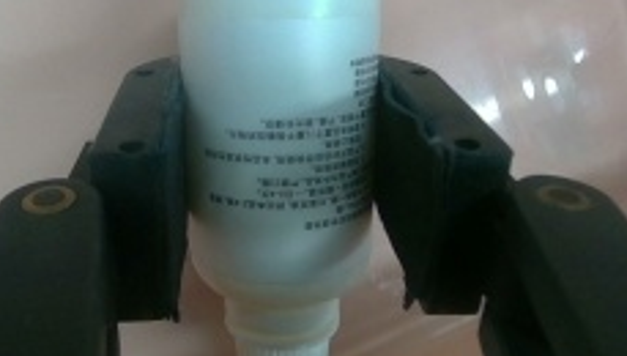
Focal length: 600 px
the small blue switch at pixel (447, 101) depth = small blue switch not visible
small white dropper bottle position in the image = (277, 23)
